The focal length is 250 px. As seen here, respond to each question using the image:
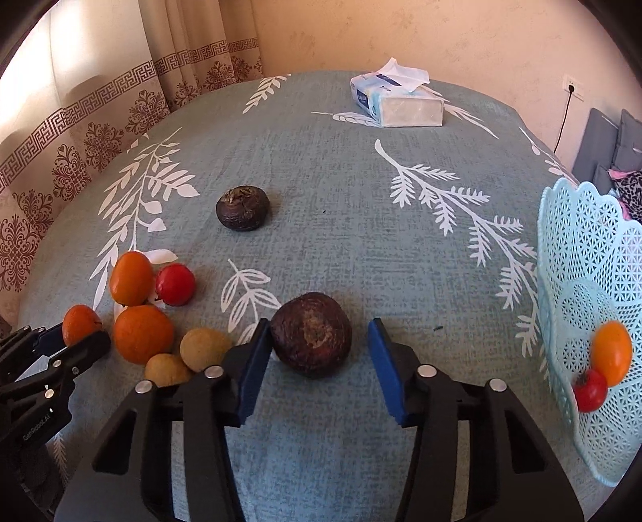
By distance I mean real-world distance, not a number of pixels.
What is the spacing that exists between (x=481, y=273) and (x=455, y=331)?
0.048 m

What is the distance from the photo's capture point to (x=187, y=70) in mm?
445

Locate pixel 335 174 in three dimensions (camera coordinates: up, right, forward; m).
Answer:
(0.080, 0.016, 0.209)

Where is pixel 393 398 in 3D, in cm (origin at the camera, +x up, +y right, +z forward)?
(-4.6, 2.6, 7.3)

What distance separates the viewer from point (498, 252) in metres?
0.144

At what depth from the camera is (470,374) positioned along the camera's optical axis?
0.334 ft

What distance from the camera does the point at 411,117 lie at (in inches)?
9.86

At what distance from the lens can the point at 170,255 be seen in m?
0.173

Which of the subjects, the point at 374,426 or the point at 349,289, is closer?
the point at 374,426

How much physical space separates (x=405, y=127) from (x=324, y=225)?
192mm

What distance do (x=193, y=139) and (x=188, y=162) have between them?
8.2 cm

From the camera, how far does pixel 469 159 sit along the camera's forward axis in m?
0.213

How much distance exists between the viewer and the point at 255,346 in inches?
3.75

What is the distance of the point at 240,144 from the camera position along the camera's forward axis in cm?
26.9

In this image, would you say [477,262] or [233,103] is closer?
[477,262]

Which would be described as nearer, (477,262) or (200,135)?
(477,262)

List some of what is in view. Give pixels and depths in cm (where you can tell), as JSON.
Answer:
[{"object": "tissue box", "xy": [395, 100], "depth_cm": 23.3}, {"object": "light blue lattice basket", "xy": [581, 281]}, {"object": "orange fruit", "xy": [612, 353]}, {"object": "tomato", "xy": [589, 390]}, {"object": "dark brown round fruit", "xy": [311, 335], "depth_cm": 10.7}]

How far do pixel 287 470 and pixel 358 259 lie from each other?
126mm
